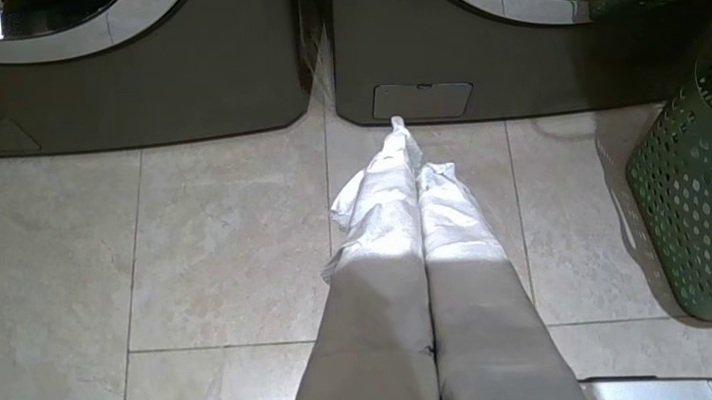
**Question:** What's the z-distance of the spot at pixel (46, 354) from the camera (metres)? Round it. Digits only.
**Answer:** 1.02

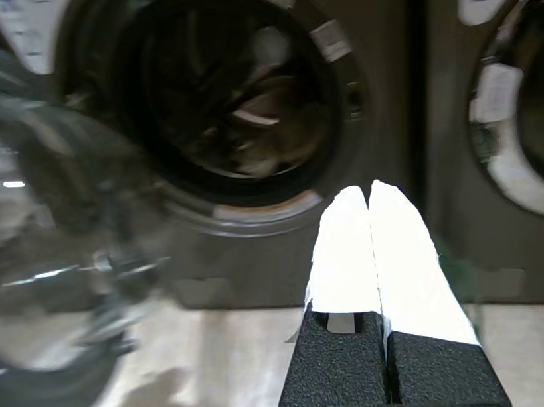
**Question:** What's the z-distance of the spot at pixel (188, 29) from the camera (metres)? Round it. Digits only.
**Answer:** 0.71

